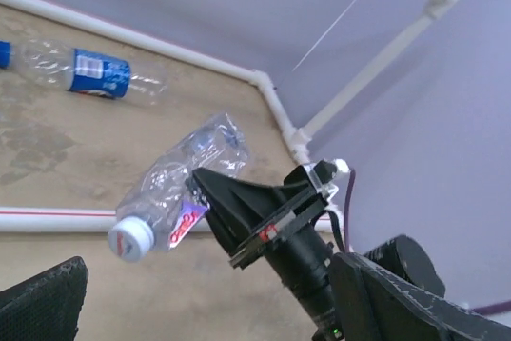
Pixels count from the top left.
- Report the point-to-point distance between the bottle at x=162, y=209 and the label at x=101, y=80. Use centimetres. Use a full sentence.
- Measured in 3D, the distance from the bottle at x=162, y=209 to the label at x=101, y=80 is 31.8 cm.
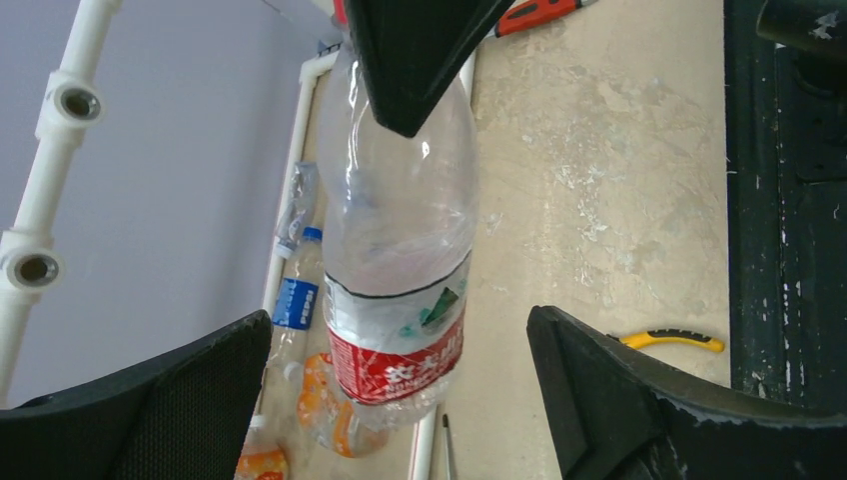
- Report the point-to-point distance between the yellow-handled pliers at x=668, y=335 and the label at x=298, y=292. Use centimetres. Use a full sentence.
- Measured in 3D, the distance from the yellow-handled pliers at x=668, y=335 to the label at x=298, y=292 is 52.0 cm.
